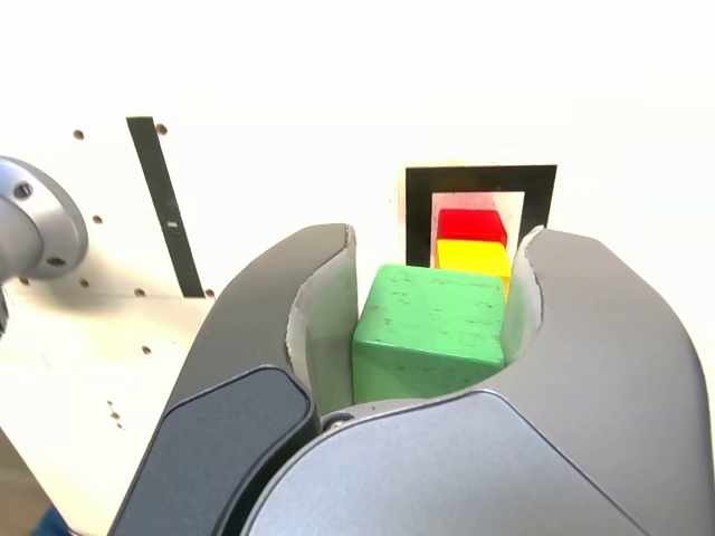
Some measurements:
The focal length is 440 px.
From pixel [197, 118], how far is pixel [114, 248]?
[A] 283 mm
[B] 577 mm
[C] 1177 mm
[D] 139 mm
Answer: [D]
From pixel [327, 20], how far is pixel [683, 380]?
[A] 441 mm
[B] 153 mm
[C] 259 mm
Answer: [C]
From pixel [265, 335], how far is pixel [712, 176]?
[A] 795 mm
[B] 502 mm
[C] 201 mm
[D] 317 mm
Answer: [D]
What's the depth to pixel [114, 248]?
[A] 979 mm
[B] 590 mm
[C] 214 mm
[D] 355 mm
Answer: [D]
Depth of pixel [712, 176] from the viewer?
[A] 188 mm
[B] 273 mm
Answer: [B]
